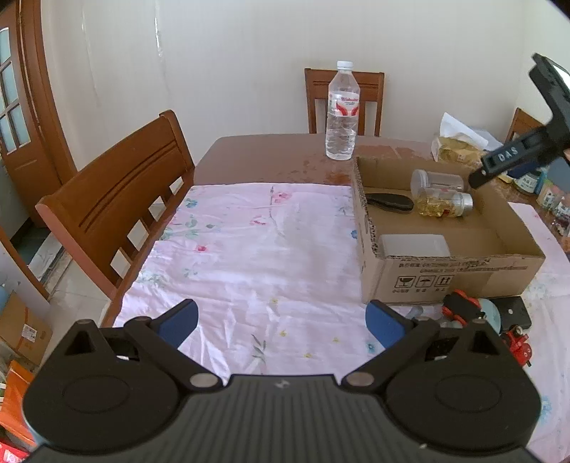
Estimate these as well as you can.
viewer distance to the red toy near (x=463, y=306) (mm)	209
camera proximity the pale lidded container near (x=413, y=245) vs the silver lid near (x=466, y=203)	pale lidded container
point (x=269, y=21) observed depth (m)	0.919
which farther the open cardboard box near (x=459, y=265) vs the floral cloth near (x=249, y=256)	floral cloth
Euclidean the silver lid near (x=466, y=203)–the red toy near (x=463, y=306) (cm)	21.4
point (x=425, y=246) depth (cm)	26.7
